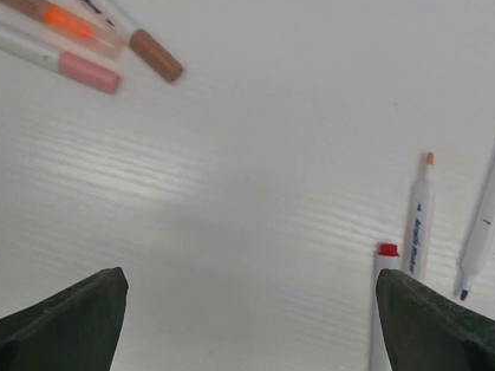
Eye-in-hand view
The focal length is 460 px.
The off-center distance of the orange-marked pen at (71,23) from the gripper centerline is 9.8cm left.
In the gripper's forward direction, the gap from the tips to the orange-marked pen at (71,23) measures 15.6cm.
